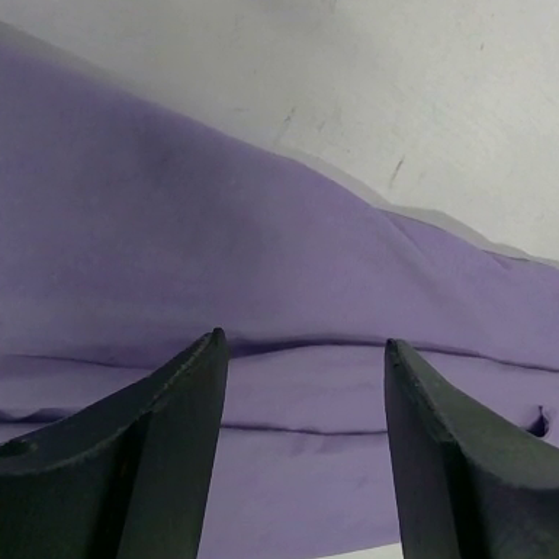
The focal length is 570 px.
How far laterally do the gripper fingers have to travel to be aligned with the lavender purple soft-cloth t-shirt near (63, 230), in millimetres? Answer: left: 92 millimetres
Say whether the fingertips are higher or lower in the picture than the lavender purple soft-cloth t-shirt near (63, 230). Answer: lower
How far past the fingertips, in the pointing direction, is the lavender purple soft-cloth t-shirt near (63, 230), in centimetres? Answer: 6.5 centimetres
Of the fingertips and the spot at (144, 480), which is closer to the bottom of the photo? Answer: the spot at (144, 480)
